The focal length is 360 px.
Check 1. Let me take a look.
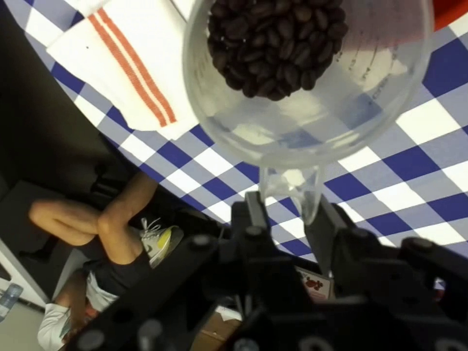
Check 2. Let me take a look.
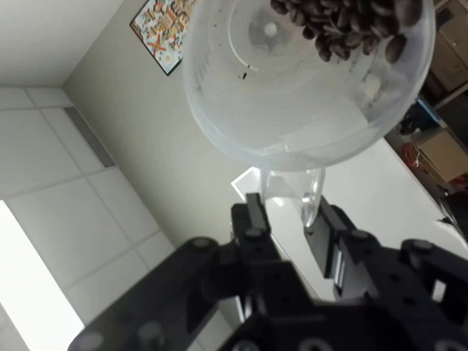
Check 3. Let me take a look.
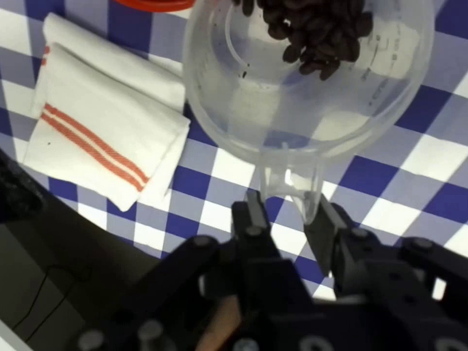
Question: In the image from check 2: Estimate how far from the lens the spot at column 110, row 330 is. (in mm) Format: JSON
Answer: {"value_mm": 82}

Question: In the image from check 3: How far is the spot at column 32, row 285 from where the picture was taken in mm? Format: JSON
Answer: {"value_mm": 1775}

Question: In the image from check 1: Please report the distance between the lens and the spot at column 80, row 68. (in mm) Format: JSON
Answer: {"value_mm": 389}

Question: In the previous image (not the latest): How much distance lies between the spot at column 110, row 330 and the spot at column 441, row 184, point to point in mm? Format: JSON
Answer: {"value_mm": 2259}

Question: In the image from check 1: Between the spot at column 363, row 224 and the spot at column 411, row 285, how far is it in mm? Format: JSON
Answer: {"value_mm": 432}

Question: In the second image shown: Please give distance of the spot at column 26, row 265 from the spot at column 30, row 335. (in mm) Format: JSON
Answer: {"value_mm": 424}

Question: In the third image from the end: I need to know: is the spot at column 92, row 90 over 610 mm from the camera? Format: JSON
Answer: {"value": false}

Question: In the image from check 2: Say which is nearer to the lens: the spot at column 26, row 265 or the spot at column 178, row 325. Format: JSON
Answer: {"value": "spot at column 178, row 325"}

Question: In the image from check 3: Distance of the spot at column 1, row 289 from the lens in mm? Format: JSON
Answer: {"value_mm": 1661}

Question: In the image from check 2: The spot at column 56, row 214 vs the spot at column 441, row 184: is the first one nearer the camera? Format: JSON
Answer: {"value": false}

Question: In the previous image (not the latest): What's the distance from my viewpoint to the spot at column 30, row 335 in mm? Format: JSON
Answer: {"value_mm": 1996}

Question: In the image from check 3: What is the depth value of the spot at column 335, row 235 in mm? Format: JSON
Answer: {"value_mm": 142}

